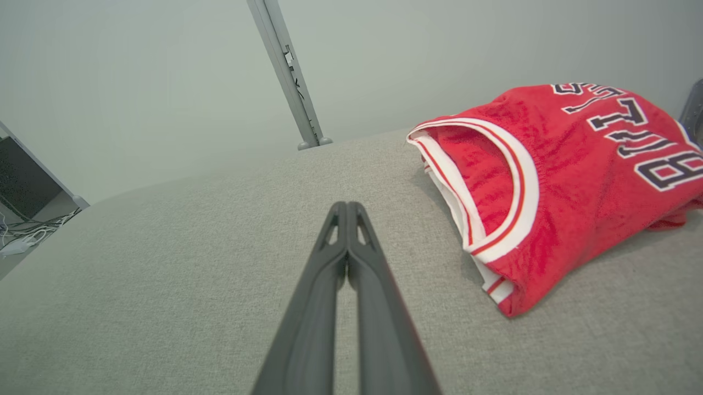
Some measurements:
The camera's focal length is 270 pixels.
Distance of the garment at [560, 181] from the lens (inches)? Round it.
approximately 8 in

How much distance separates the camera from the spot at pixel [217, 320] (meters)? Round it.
approximately 0.25 m

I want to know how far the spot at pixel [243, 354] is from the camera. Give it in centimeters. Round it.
approximately 22 cm

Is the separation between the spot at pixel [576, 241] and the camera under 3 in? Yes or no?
no

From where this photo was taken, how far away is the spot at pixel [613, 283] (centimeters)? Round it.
approximately 19 cm

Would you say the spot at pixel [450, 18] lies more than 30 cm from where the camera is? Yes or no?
yes

